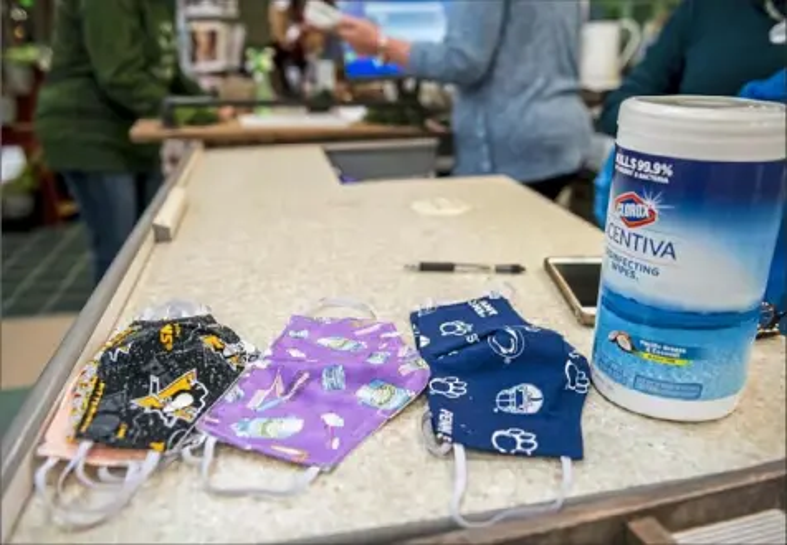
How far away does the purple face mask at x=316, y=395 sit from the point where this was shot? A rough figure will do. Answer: about 90 centimeters
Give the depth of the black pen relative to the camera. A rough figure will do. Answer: about 123 centimeters
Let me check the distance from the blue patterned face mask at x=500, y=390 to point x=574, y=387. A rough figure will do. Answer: about 6 centimeters
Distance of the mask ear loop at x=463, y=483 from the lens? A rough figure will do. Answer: about 80 centimeters
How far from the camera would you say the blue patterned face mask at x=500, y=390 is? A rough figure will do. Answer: about 90 centimeters
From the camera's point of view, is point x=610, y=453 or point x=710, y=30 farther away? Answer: point x=710, y=30
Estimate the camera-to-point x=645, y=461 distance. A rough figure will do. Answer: about 83 centimeters
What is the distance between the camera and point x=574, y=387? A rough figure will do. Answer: about 91 centimeters
